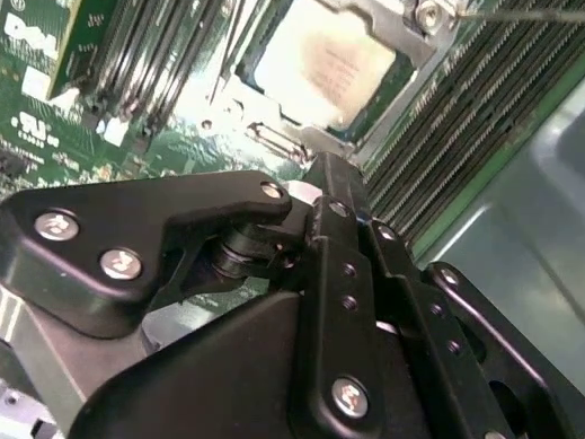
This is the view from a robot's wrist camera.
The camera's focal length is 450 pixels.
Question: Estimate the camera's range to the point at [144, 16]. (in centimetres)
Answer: About 16.7 cm.

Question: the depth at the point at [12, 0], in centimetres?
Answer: About 16.9 cm.

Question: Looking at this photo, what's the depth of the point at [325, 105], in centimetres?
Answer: About 17.7 cm.

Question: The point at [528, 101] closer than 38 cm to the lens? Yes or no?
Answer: Yes.

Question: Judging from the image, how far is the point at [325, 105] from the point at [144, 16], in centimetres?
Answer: About 7.7 cm.

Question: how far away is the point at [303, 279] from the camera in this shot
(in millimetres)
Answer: About 94 mm.

